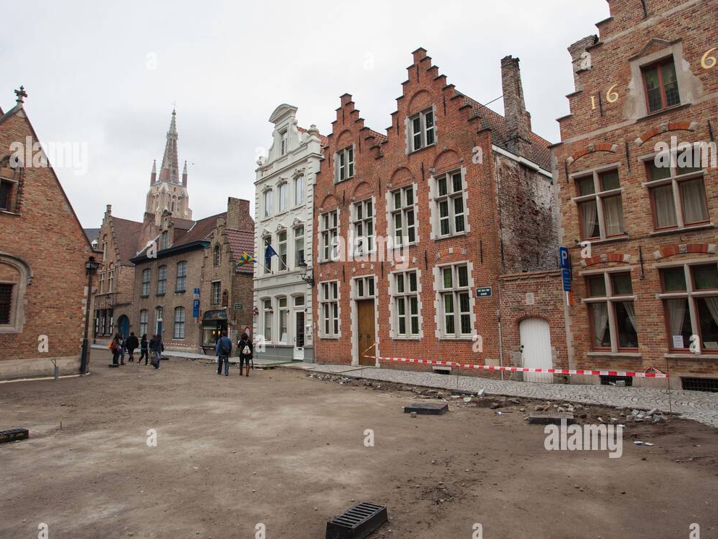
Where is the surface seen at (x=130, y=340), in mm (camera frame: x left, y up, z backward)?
(13632, -4302, -25259)

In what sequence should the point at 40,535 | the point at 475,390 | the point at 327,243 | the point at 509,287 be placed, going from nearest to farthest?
the point at 40,535 → the point at 475,390 → the point at 509,287 → the point at 327,243

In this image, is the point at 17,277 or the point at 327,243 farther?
the point at 327,243

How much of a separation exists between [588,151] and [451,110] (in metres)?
5.96

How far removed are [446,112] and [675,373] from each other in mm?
12576

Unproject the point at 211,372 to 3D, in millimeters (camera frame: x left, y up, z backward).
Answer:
(6841, -4832, -19518)

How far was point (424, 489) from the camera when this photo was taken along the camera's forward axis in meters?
5.11

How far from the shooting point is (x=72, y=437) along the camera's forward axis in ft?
25.9

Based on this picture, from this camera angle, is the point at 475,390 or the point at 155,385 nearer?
the point at 475,390

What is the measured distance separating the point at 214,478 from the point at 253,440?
6.74 feet

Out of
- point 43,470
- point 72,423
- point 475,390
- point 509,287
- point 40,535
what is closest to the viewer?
point 40,535

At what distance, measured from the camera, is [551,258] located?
18488 millimetres

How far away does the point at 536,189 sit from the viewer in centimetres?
1820

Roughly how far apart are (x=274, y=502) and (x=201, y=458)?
2315 millimetres

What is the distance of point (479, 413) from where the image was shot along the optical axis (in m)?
9.88

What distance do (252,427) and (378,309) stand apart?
444 inches

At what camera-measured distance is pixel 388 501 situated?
4.74m

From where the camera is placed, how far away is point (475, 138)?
16.5 m

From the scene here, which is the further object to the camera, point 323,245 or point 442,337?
point 323,245

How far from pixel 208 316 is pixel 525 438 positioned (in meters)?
26.8

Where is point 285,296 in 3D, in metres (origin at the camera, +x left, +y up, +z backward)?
(4.34, -1.65, -24.99)

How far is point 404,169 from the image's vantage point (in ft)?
62.6

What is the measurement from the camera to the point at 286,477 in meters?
5.58
